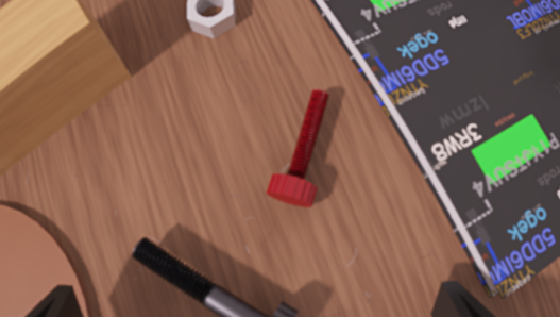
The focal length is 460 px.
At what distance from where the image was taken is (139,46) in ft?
0.529

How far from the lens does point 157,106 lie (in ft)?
0.507

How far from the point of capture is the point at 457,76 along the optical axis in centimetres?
14.1

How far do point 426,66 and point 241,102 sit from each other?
6.2 centimetres

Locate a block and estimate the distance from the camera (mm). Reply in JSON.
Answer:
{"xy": [10, 85], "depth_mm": 119}

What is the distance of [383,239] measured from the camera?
0.457 ft

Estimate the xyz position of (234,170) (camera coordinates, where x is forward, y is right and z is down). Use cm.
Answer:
(14.7, -1.5, 0.4)

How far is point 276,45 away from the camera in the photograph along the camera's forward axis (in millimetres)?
159

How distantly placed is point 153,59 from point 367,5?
0.078 meters

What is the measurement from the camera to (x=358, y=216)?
5.57 inches

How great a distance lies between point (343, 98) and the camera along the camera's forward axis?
0.152 meters

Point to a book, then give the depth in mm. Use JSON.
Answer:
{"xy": [497, 76], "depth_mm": 140}

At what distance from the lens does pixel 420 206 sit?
0.141 meters

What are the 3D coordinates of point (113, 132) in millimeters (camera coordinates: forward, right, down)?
(153, -58, -9)

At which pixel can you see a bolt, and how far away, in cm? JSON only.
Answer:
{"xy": [219, 300], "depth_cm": 12.3}

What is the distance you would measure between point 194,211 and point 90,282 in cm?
4.3

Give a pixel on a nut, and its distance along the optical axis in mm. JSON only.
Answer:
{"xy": [206, 2], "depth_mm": 161}

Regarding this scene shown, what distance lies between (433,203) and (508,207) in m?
0.025
